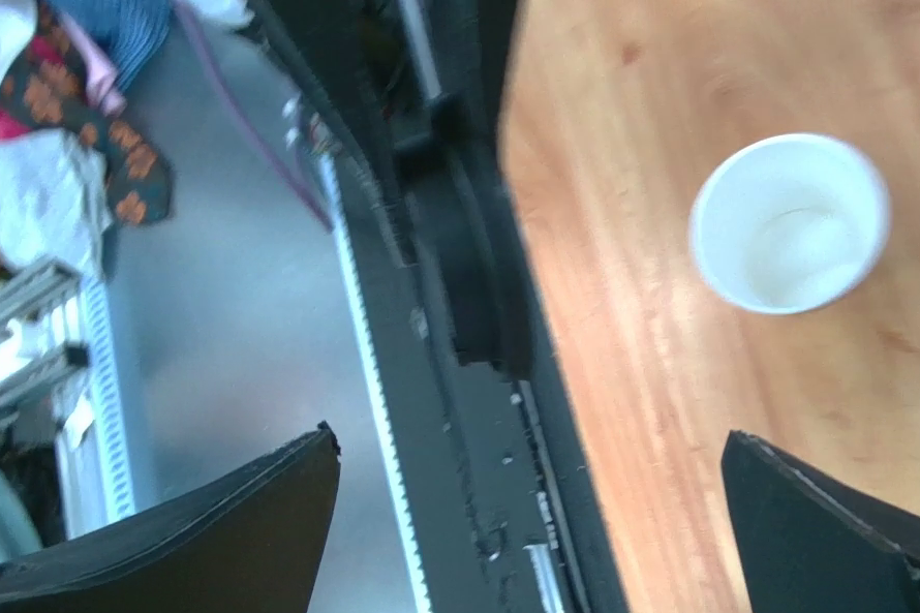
Tell me the distance from the viewpoint to the cup at column 793, row 205. Report lengths in inches. Format: JSON
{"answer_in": 15.6}
Q: lateral offset of the cup at column 793, row 205 from the end effector's fingertips. Report lengths in inches. Format: JSON Count right as positive.
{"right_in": 6.2}
